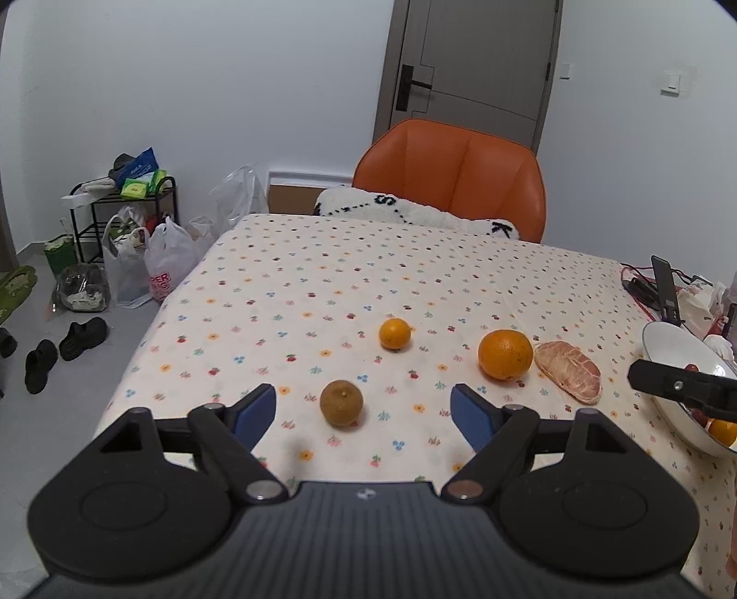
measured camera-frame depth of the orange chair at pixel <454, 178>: 32.0 inches
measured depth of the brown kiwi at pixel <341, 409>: 7.5 inches
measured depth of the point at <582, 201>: 49.1 inches
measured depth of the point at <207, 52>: 46.2 inches
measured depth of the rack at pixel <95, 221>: 60.1 inches
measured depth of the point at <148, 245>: 47.2 inches
